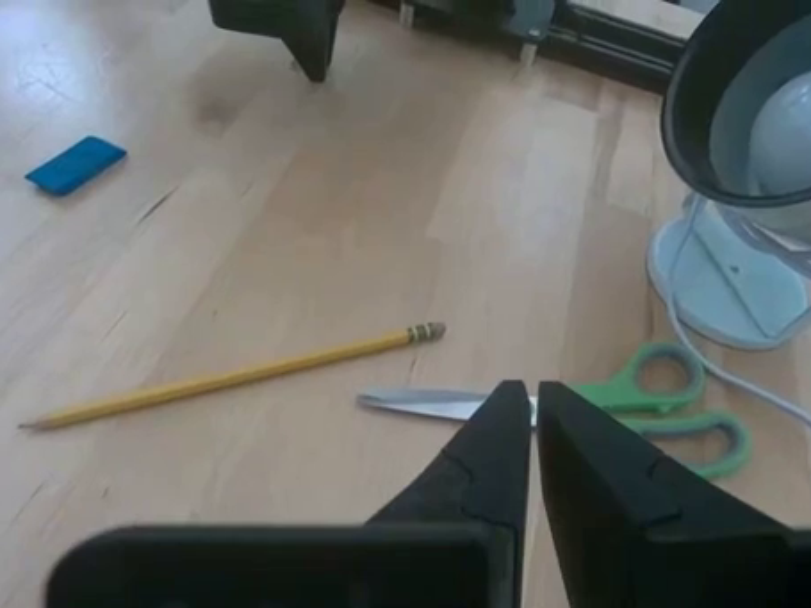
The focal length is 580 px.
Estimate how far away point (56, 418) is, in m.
0.24
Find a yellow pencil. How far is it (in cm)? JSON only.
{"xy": [425, 332], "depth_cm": 29.9}
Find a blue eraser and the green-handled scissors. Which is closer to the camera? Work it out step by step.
Blue eraser: pixel (93, 154), depth ≈ 32.5 cm
Green-handled scissors: pixel (619, 394), depth ≈ 29.6 cm
Comparison: 29.6 < 32.5
Closer: green-handled scissors
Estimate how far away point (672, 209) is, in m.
0.41
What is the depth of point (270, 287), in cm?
30.0
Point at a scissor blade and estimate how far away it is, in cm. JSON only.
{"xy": [444, 403], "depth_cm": 27.9}
